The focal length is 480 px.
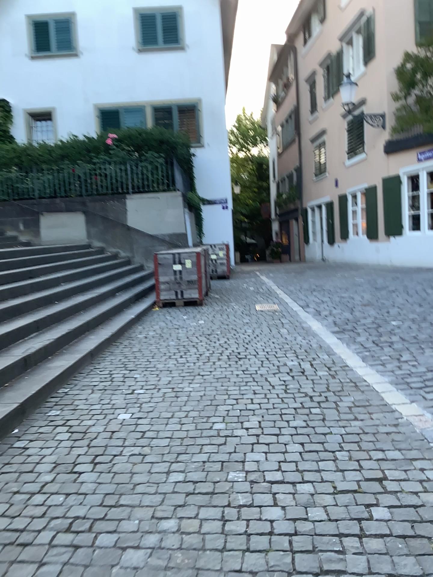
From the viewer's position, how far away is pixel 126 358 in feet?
16.1

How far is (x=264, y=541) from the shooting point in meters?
1.99

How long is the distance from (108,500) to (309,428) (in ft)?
4.45

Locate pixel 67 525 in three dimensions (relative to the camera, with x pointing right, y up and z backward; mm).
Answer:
(-664, -1092, -2146)

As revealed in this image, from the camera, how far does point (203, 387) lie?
399cm

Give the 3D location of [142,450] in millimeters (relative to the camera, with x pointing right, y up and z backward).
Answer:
(-437, -1005, -2844)

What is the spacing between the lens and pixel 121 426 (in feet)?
10.6

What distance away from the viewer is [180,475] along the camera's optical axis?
8.30ft

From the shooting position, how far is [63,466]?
2.68m

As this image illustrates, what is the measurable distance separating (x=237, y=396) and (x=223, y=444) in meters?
0.86

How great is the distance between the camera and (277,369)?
14.5 ft

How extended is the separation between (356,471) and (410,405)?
1.06 m

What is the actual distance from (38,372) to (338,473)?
2702 mm

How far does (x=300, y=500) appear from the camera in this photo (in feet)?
7.39

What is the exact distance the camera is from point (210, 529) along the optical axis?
2070mm

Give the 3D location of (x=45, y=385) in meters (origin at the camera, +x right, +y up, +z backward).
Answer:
(-1.40, -0.85, -3.93)
